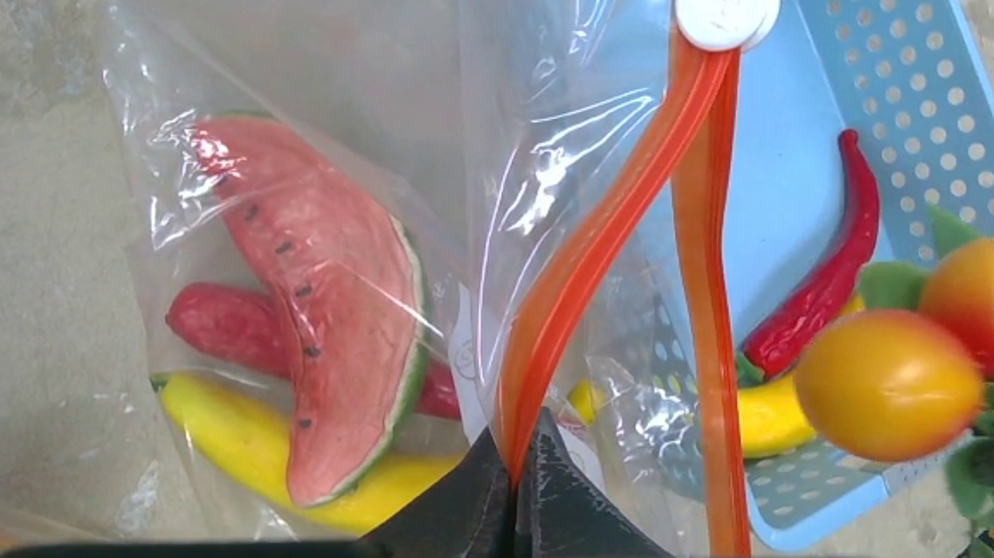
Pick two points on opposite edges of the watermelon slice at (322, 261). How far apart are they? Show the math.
True size ≈ 12.8 cm
Edges: (285, 126), (376, 458)
Size in pixels = √((376 - 285)² + (458 - 126)²) = 344 px
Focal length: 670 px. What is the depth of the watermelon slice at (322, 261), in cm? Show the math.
Distance = focal length · true size / size in pixels = 670 · 12.8 / 344 = 24.9 cm
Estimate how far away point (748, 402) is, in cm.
31.4
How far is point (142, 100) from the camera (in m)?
0.272
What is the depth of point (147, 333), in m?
0.262
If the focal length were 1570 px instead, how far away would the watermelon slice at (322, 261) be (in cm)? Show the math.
Distance = focal length · true size / size in pixels = 1570 · 12.8 / 344 = 58.4 cm
